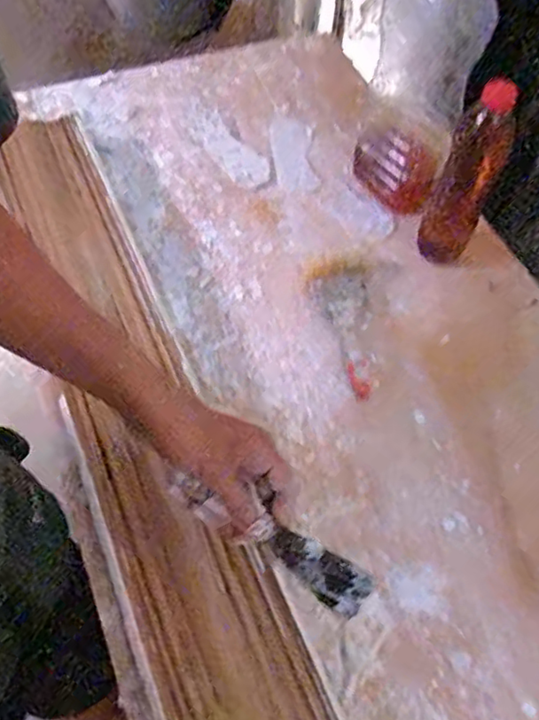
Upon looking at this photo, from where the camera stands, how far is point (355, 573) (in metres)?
0.441

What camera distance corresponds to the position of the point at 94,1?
2502mm

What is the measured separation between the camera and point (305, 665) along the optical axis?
490mm

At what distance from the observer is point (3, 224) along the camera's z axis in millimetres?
460

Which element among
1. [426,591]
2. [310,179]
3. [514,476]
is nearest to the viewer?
[426,591]

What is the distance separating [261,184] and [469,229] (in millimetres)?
285

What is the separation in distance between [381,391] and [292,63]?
62.8 cm

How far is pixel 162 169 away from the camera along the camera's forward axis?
2.846 feet

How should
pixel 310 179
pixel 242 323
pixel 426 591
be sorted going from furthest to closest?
pixel 310 179 > pixel 242 323 > pixel 426 591

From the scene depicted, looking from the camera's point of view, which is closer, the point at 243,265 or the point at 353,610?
the point at 353,610

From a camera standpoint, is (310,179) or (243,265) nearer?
(243,265)

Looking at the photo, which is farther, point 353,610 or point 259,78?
point 259,78

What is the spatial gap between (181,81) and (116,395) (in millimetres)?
691

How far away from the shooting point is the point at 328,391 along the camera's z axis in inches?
27.10

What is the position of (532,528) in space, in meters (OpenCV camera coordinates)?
(0.259, 0.166, 0.616)

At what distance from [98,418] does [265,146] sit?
50.0cm

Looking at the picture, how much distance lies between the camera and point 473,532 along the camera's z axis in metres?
0.608

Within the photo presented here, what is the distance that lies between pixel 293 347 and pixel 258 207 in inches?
8.79

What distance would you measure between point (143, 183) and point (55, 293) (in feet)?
1.379

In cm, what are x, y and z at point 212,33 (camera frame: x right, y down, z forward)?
(-19.9, -112.7, 219.0)

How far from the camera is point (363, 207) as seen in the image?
83.9 cm

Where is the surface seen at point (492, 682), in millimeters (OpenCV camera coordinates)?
(192, 277, 531)

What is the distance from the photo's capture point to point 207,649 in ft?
1.626
